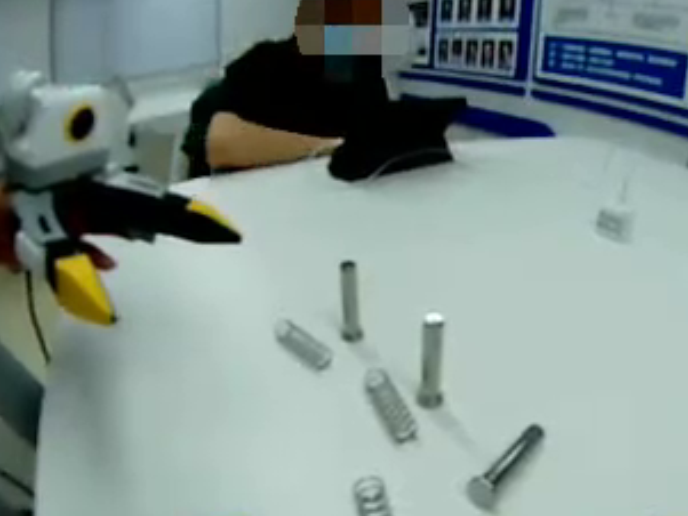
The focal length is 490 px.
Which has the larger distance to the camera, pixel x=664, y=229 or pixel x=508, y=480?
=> Pixel x=664, y=229.
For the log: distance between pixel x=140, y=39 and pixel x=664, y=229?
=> Around 171.6 in.
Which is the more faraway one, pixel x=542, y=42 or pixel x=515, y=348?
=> Pixel x=542, y=42.
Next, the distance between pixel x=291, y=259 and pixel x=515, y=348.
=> Around 9.5 in.
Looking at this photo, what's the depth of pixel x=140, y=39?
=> Around 146.2 in.
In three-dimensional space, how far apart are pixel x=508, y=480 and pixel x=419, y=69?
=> Around 161.0 in.
